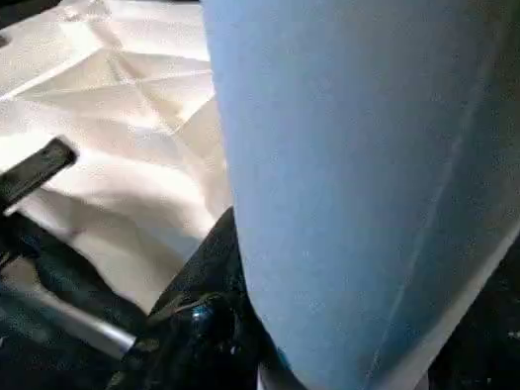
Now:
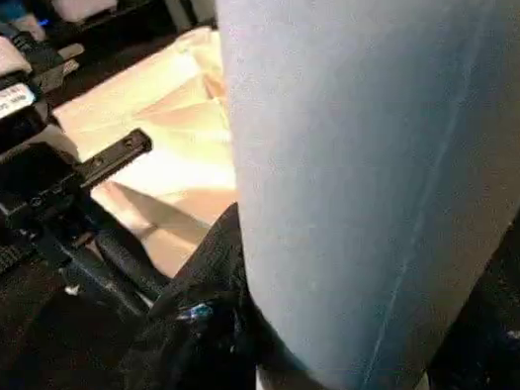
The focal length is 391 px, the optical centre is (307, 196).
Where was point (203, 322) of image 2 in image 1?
on the gripper
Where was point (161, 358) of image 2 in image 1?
on the gripper
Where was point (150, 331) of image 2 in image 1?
on the gripper
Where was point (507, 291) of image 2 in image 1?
on the gripper
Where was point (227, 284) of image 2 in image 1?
on the gripper
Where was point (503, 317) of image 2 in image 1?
on the gripper
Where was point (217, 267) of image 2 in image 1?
on the gripper
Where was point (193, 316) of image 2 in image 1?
on the gripper
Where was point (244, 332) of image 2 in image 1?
on the gripper
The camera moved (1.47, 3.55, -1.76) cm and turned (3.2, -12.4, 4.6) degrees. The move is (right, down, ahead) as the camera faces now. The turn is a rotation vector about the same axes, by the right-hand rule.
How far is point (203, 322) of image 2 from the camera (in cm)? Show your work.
Match in image 1: it moves with the camera, so can't triangulate
Depth: about 6.9 cm
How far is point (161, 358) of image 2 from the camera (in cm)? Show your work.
Match in image 1: it moves with the camera, so can't triangulate
Depth: about 6.3 cm
